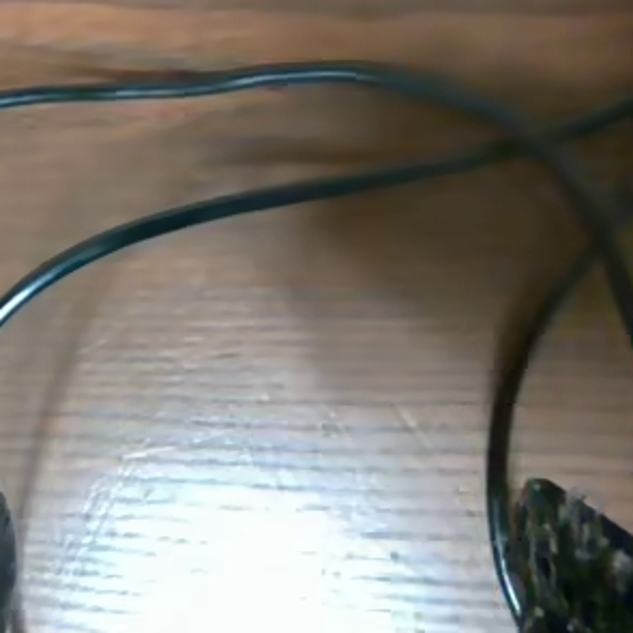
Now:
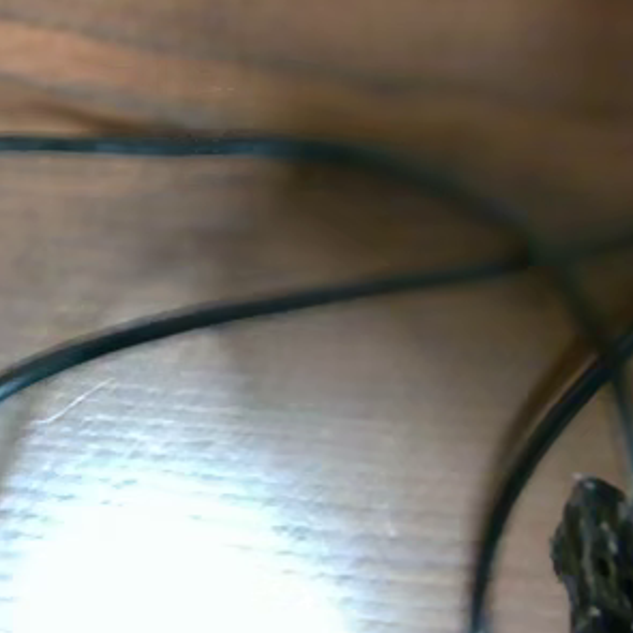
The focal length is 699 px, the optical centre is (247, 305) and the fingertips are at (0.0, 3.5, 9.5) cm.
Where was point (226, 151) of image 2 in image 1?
[231, 85]
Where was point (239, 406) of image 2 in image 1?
[260, 318]
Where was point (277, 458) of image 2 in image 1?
[298, 363]
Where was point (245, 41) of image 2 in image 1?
out of view
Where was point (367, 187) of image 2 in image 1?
[361, 103]
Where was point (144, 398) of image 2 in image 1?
[175, 319]
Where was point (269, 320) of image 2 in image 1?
[277, 220]
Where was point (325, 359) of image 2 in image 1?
[334, 265]
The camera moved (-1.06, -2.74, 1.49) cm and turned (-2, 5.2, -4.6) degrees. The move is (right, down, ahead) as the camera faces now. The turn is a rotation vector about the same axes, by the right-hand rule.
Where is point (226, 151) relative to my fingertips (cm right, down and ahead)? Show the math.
Match in image 1: (231, 85)
Lens distortion: small
Without the rotation = (231, 85) rotated by (2, -5.2, 4.6) degrees = (186, 54)
Parallax in y = 54 - 151 = -97 px
Pixels from centre = 54 - 305 = -251 px
Depth = (focal length * move down - pixels from centre * move ahead) / parallax = (699 * (-2.74) - (-251) * 1.49) / (-97) = (-1915.26 - (-373.99)) / (-97) = -1541.27 / (-97) = 15.9 cm
Right of the camera = (x - centre x) * depth / focal length = (226 - 247) * 15.9 / 699 = -0.5 cm
Down from the camera = (y - centre y) * depth / focal length = (151 - 305) * 15.9 / 699 = -3.5 cm
From the fingertips = (right, down, depth) - fingertips = (-0.5, -3.5, 15.9) - (0.0, 3.5, 9.5) = (-0.5, -7.0, 6.4) cm
Between the fingers? no
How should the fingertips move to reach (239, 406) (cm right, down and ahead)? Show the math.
Match in image 1: (260, 318)
Lens distortion: small
Without the rotation = (260, 318) rotated by (2, -5.2, 4.6) degrees = (196, 292)
Parallax in y = 292 - 406 = -114 px
Pixels from centre = 292 - 305 = -13 px
Depth = (focal length * move down - pixels from centre * move ahead) / parallax = (699 * (-2.74) - (-13) * 1.49) / (-114) = (-1915.26 - (-19.37)) / (-114) = -1895.89 / (-114) = 16.6 cm
Right of the camera = (x - centre x) * depth / focal length = (239 - 247) * 16.6 / 699 = -0.2 cm
Down from the camera = (y - centre y) * depth / focal length = (406 - 305) * 16.6 / 699 = 2.4 cm
From the fingertips = (right, down, depth) - fingertips = (-0.2, 2.4, 16.6) - (0.0, 3.5, 9.5) = (-0.2, -1.1, 7.1) cm
Between the fingers? no
